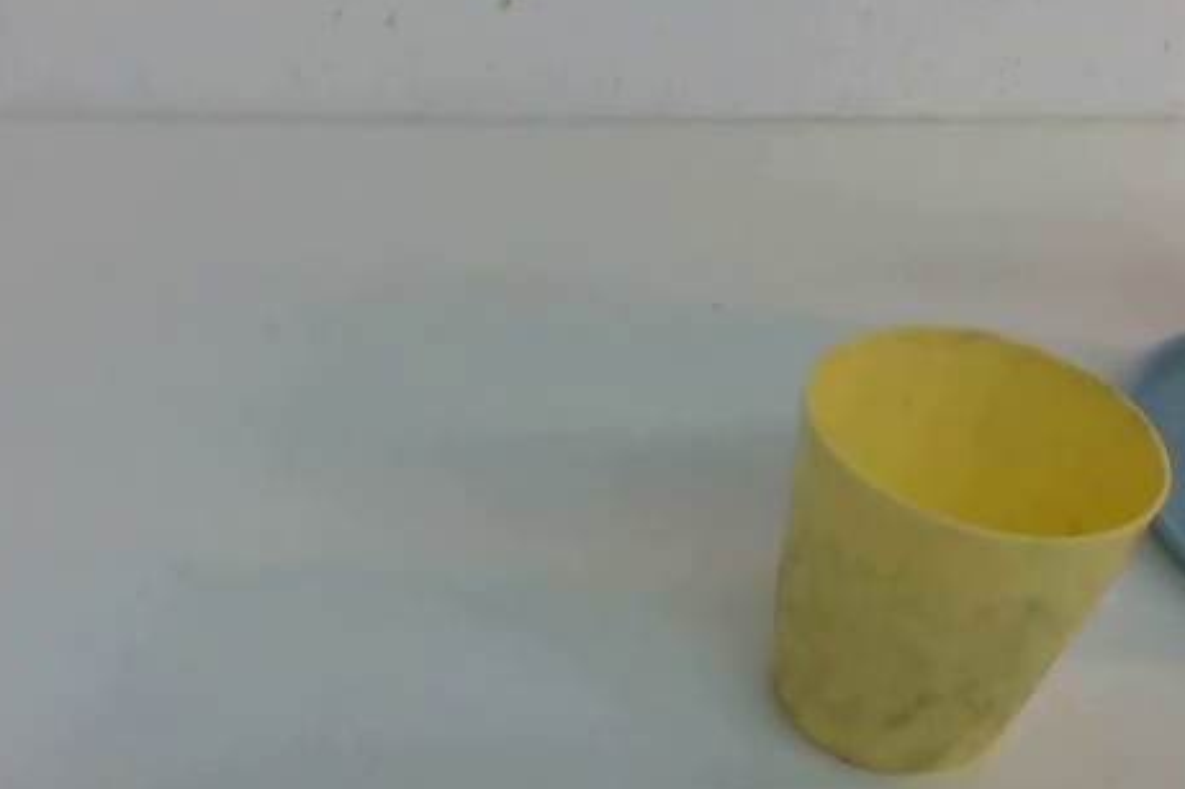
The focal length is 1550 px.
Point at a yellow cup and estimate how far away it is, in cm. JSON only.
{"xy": [960, 548], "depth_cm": 31.5}
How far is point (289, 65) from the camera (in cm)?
59.9
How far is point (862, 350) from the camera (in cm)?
35.8
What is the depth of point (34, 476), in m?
0.429
